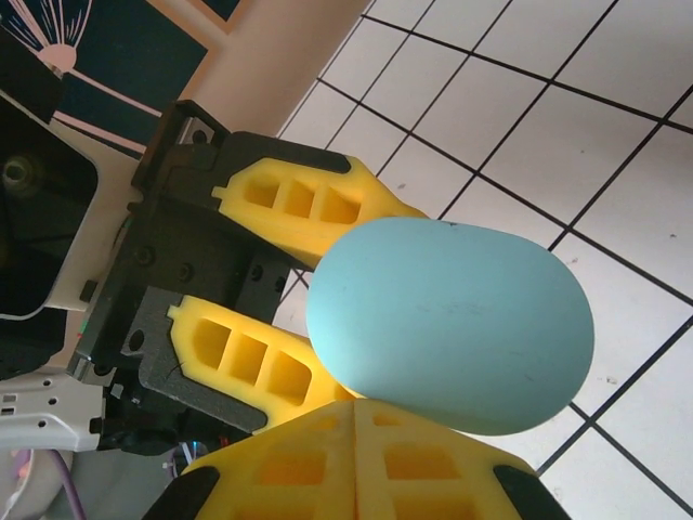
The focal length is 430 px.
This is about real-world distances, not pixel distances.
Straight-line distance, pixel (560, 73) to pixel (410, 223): 14.5 in.
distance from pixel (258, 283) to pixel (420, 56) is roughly 16.3 in
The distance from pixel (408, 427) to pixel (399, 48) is 20.6 in.
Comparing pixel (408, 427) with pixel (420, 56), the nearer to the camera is pixel (408, 427).
